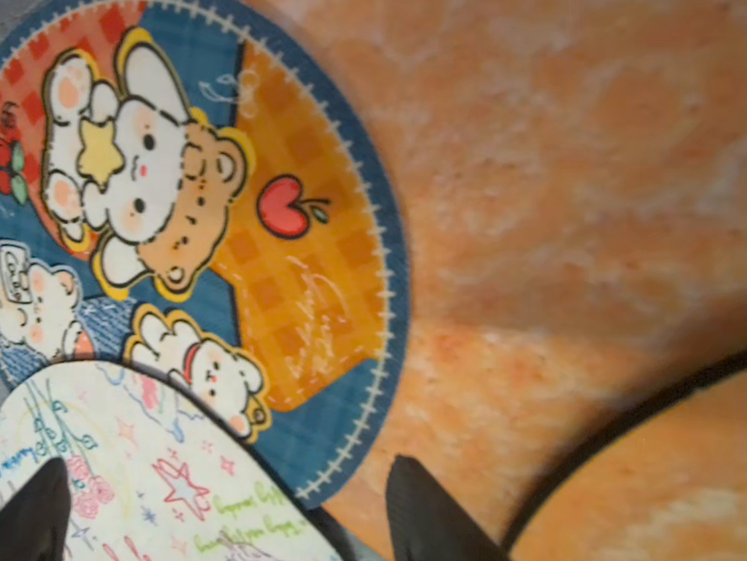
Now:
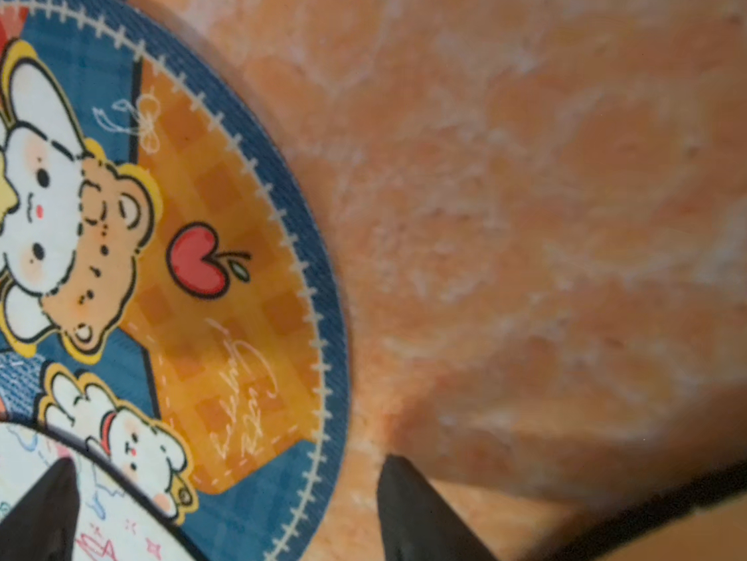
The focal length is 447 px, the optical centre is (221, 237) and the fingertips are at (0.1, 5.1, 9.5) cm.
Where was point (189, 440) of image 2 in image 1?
[267, 363]
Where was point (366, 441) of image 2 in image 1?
[421, 359]
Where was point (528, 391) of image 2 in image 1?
[560, 309]
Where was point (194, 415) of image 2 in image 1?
[273, 341]
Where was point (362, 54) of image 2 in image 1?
[429, 35]
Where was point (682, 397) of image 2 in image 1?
[687, 307]
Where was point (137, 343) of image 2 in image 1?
[225, 281]
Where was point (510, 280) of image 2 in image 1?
[546, 215]
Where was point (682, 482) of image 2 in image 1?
[685, 376]
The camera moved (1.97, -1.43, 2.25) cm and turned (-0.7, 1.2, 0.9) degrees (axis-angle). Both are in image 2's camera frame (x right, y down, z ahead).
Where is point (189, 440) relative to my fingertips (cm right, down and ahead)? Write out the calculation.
In image 1: (267, 363)
Lens distortion: small
Corrected for the turn = (267, 363) rotated by (0.7, -1.2, -0.9) degrees = (259, 356)
Shift in y = 356 - 440 = -84 px
Pixels from centre = 356 - 237 = 119 px
Depth = (focal length * move down - pixels from centre * move ahead) / shift = (447 * (-1.43) - 119 * 2.25) / (-84) = (-639.21 - 267.75) / (-84) = -906.96 / (-84) = 10.8 cm
Right of the camera: about -0.8 cm
Down from the camera: about 4.6 cm
Offset = (right, down, depth) - fingertips = (-0.8, 4.6, 10.8) - (0.1, 5.1, 9.5) = (-0.9, -0.5, 1.3) cm
Between the fingers? maybe
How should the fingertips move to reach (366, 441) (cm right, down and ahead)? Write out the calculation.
In image 1: (421, 359)
Lens distortion: small
Corrected for the turn = (421, 359) rotated by (0.7, -1.2, -0.9) degrees = (411, 349)
Shift in y = 349 - 441 = -92 px
Pixels from centre = 349 - 237 = 112 px
Depth = (focal length * move down - pixels from centre * move ahead) / shift = (447 * (-1.43) - 112 * 2.25) / (-92) = (-639.21 - 252) / (-92) = -891.21 / (-92) = 9.7 cm
Right of the camera: about 3.1 cm
Down from the camera: about 4.1 cm
Offset = (right, down, depth) - fingertips = (3.1, 4.1, 9.7) - (0.1, 5.1, 9.5) = (3.0, -1.0, 0.2) cm
Between the fingers? maybe
